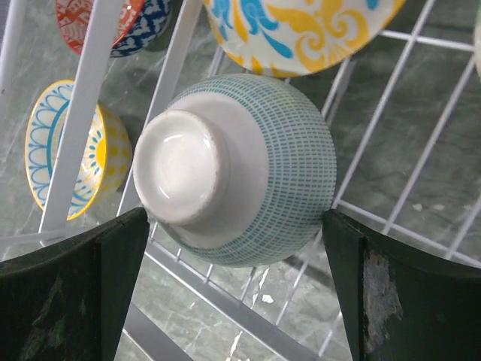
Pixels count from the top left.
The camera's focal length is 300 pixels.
If the end effector travels 2 in straight along where it's pointed, does it stop short of the yellow-and-blue bowl at pixel x=107, y=156?
A) No
B) Yes

B) Yes

The gripper tips — how far from the dish rack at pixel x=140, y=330?
A) 1.3 in
B) 2.9 in

B) 2.9 in

Is the yellow-and-blue bowl at pixel x=107, y=156 positioned to the left or right of the gripper in this frame?
A) right
B) left

B) left

